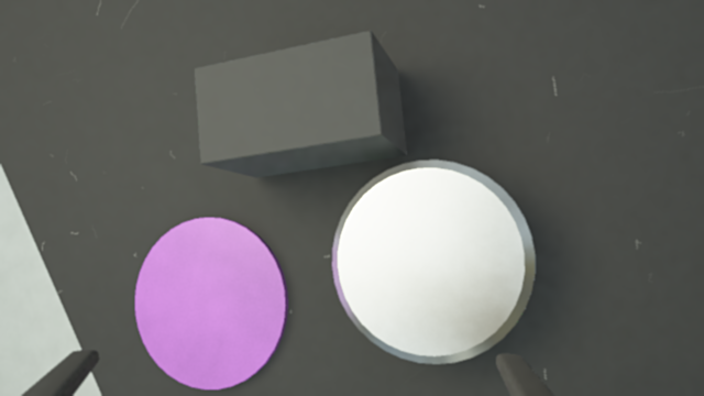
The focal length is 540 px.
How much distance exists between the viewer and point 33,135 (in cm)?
33.3

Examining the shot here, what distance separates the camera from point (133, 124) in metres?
0.312

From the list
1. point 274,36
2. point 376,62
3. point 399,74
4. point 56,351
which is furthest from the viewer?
point 56,351

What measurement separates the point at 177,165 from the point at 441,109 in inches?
5.82

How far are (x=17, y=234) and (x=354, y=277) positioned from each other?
4.846 ft

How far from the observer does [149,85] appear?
0.311 meters

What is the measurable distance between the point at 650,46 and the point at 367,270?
6.21 inches

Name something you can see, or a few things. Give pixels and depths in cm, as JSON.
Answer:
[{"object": "coaster", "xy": [211, 303], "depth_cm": 28.5}, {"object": "can", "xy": [433, 262], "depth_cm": 22.3}, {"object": "block", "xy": [300, 108], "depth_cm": 22.4}]

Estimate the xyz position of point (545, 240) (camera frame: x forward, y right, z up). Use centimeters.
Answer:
(24.4, 8.7, -1.9)

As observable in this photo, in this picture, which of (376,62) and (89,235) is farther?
(89,235)

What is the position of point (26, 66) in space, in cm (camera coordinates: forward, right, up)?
(33.8, -20.3, 8.2)

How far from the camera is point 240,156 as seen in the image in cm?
23.1

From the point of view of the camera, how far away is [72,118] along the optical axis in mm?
325

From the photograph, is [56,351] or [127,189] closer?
[127,189]

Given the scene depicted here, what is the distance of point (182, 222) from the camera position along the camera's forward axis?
0.298 m

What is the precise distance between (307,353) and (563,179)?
148mm

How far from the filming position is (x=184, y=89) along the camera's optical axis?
0.304 m

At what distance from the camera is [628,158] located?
23.7 cm
